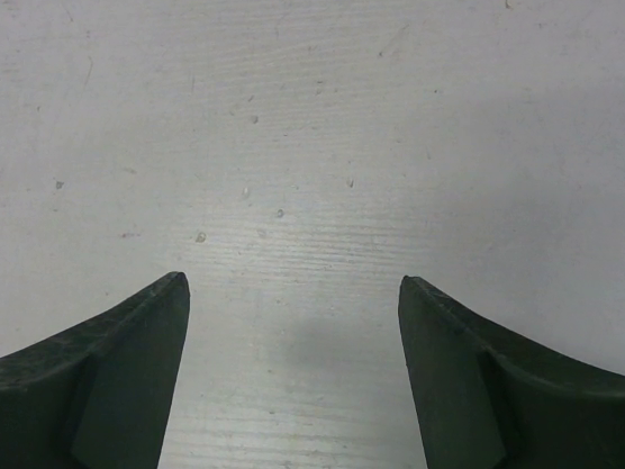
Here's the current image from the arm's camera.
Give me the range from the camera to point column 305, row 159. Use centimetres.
24.5
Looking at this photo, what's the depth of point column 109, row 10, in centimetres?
28.3
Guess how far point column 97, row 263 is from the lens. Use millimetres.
258
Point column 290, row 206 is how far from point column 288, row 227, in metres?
0.011
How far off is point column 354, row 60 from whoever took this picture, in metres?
0.248
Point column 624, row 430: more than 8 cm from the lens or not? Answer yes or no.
No.
